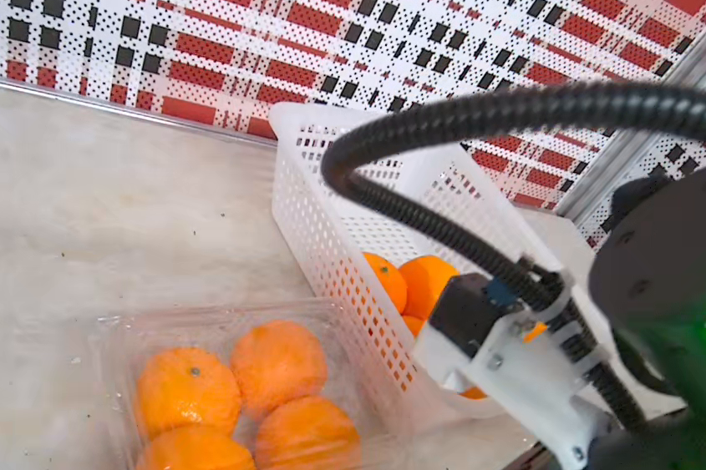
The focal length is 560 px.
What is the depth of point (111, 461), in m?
0.374
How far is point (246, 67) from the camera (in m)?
0.688
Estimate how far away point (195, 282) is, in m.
0.506
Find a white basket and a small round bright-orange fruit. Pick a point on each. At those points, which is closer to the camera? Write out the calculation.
White basket: at (332, 229), depth ≈ 47.4 cm
Small round bright-orange fruit: at (188, 392), depth ≈ 36.1 cm
Comparison: 36.1 < 47.4
Closer to the camera: small round bright-orange fruit
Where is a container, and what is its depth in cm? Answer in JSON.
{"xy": [132, 336], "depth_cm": 44.3}
